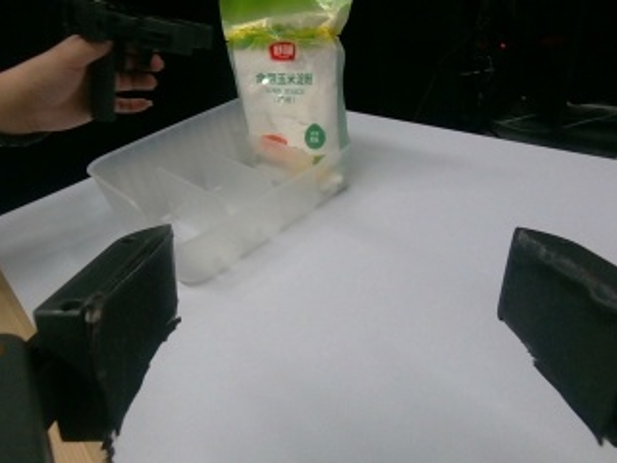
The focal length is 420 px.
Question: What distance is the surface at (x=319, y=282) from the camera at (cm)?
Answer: 34.5 cm.

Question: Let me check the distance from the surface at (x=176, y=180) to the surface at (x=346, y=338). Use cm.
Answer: 22.0 cm.

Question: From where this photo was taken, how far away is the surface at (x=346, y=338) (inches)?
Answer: 11.6 in.

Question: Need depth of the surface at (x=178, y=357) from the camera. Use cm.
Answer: 30.1 cm.

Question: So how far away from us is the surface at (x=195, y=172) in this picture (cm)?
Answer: 46.7 cm.

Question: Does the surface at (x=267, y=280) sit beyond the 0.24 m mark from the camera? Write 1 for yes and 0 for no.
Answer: 1

